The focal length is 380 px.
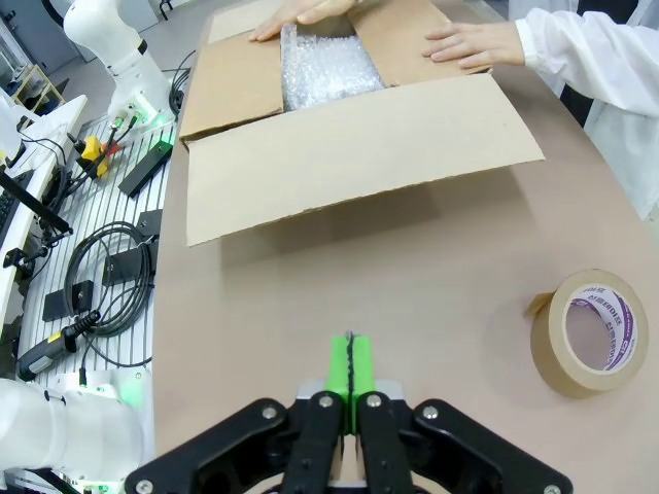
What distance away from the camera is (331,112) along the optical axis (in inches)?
14.07

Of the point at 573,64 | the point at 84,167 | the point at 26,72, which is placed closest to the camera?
the point at 573,64

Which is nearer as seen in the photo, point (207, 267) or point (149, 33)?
point (207, 267)

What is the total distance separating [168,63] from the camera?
225.6 centimetres

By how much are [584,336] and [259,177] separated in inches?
13.51

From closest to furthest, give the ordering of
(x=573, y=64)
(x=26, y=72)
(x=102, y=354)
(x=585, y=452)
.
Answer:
(x=585, y=452)
(x=573, y=64)
(x=102, y=354)
(x=26, y=72)

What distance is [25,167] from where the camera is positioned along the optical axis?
815 mm

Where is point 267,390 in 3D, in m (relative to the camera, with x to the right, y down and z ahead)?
(-0.052, 0.131, 0.354)

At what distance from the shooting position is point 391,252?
0.38m

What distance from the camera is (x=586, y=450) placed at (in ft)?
0.78

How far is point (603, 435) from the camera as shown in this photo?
0.772 ft

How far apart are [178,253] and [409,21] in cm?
43.4

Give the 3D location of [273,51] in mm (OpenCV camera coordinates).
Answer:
(-60, -272, 440)

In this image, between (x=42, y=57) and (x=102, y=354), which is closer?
(x=102, y=354)

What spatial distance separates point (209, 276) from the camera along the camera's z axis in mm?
434

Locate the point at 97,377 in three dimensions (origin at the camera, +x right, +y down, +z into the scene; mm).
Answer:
(-382, 205, 544)

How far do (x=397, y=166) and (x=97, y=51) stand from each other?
0.73m

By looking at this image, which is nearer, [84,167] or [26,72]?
[84,167]

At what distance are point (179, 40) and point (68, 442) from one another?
2.90 metres

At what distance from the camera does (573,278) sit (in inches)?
10.21

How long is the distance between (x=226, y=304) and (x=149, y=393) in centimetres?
25.9

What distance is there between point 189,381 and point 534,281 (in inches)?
14.68

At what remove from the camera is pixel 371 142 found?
33.0cm
